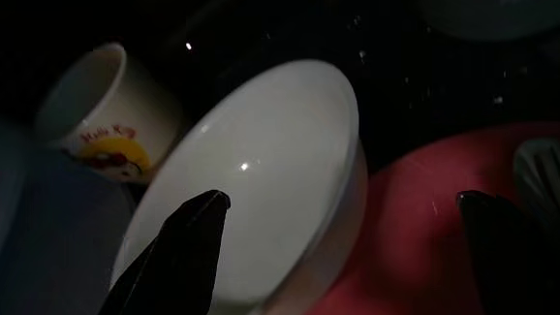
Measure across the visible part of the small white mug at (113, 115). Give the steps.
Real size ≈ 7.1 cm
Edge pixels: (81, 162), (146, 69)
Apparent size = sqrt((146 - 81)^2 + (162 - 69)^2) = 113 px
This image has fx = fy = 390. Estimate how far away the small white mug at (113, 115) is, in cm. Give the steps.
Distance from the camera = focal length * real size / apparent size = 390 * 7.1 / 113 = 24.5 cm
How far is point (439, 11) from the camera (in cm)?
22.4
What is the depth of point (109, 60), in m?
0.259
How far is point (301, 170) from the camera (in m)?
0.218
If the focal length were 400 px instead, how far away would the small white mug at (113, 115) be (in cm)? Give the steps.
Distance from the camera = focal length * real size / apparent size = 400 * 7.1 / 113 = 25.1 cm
